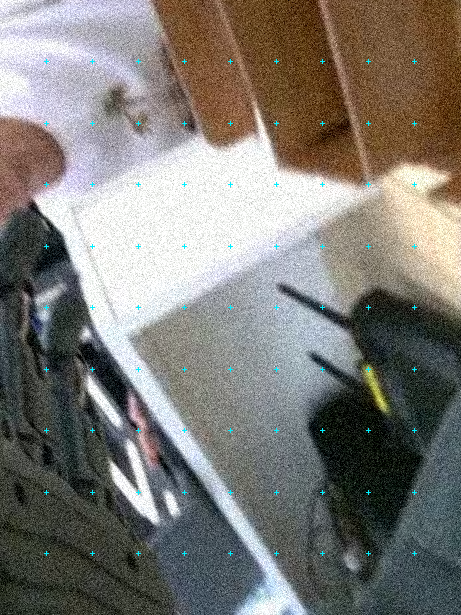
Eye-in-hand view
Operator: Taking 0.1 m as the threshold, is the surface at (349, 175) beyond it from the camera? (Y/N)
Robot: Y
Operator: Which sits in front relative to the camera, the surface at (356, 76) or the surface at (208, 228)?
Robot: surface at (356, 76)
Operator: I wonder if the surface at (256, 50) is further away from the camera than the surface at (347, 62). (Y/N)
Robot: Y
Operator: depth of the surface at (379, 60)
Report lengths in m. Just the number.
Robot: 0.197
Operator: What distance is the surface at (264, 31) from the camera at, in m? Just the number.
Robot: 0.221
